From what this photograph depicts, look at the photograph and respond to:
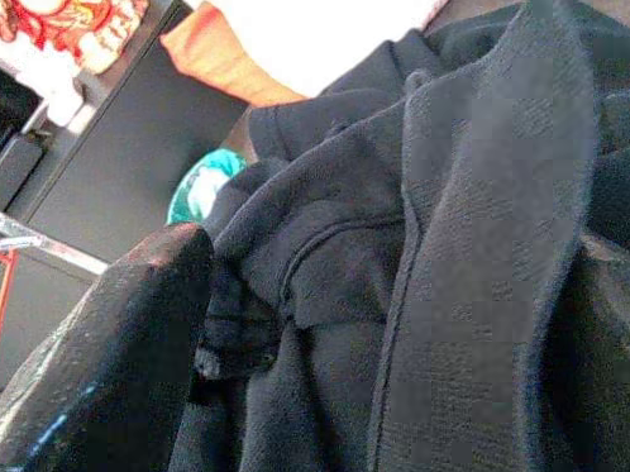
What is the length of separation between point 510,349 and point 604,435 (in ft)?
0.053

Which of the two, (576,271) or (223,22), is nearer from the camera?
(576,271)

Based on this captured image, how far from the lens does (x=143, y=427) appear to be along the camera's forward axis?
0.213ft

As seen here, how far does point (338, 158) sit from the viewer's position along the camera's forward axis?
0.132 metres

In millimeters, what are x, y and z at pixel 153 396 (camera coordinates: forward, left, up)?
(67, 21, -21)

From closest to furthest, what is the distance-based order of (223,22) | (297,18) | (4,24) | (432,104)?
(432,104)
(297,18)
(223,22)
(4,24)

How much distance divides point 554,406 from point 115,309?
6.6cm

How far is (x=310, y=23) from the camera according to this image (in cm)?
69.9

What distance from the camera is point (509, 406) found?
2.75 inches

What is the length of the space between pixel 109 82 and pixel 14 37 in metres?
0.231

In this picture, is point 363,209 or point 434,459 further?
point 363,209

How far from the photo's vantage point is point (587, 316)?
0.237ft

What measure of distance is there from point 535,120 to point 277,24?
68.7cm

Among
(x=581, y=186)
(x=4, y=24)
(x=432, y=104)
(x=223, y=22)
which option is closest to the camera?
(x=581, y=186)

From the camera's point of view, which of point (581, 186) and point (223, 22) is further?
point (223, 22)

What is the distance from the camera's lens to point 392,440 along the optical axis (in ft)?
0.279

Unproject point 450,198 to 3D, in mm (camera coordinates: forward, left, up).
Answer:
(95, -25, 7)

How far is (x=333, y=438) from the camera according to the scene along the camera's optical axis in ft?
0.362

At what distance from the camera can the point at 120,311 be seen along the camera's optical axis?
0.066 metres

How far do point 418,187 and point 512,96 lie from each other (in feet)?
0.089

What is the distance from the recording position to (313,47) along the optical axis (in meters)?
0.716

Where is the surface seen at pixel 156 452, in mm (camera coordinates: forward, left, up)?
(67, 21, -28)
